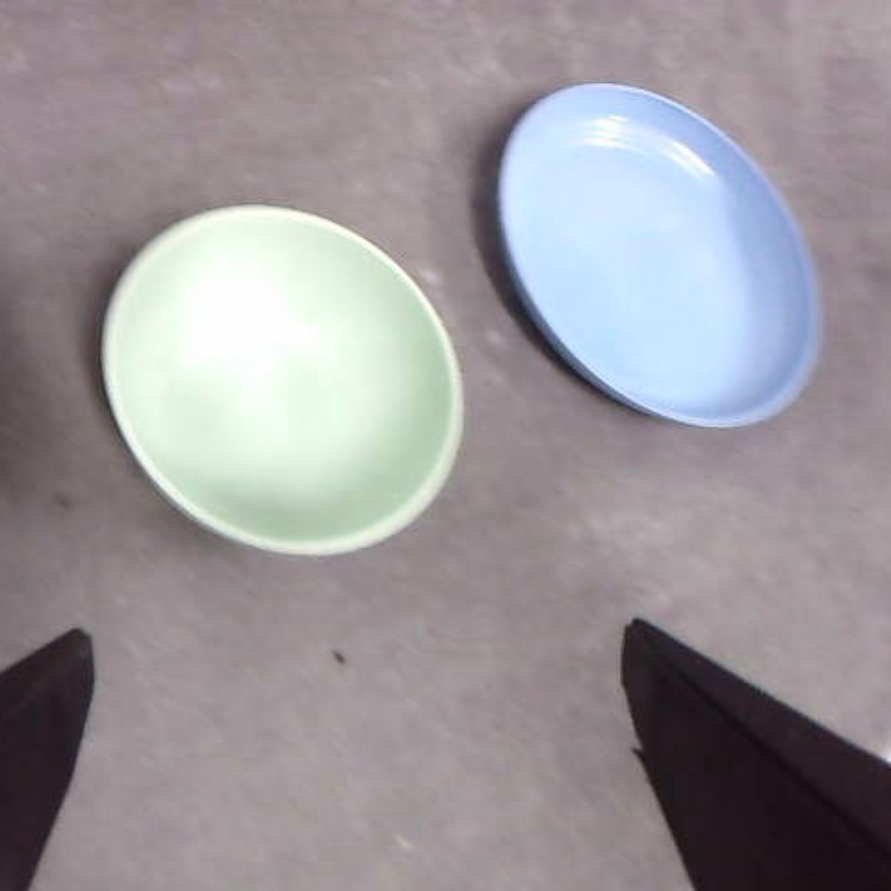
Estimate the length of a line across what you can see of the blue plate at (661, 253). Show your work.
Actual size ≈ 20.7 cm
Edge pixels: (518, 121), (793, 396)
Size in the image = sqrt((793 - 518)^2 + (396 - 121)^2) = 389 px
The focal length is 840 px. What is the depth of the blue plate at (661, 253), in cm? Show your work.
Depth = focal length * actual size / size in the image = 840 * 20.7 / 389 = 44.7 cm
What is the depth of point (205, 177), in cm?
39.1
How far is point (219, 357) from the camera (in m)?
0.356
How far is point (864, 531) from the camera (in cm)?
47.3
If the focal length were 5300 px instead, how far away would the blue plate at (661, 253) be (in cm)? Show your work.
Depth = focal length * actual size / size in the image = 5300 * 20.7 / 389 = 282.0 cm
